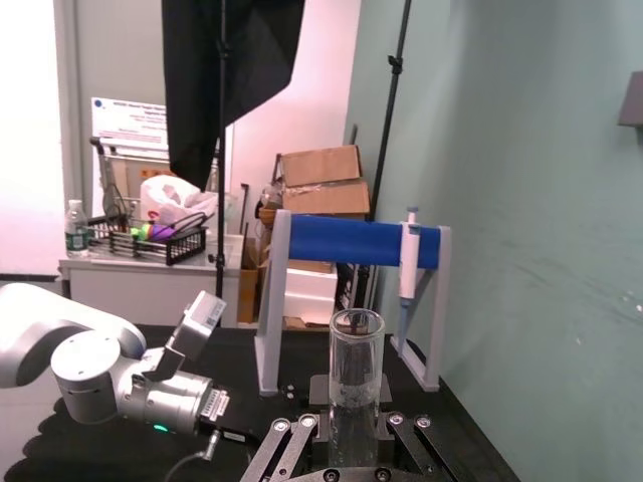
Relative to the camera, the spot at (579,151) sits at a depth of 0.79 m.
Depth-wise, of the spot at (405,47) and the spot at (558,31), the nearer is the spot at (558,31).
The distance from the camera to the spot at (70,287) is 1.23 m.
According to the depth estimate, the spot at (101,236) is 1.34 m from the camera.
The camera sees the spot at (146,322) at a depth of 1.30 m.
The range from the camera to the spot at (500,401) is 0.97 m.
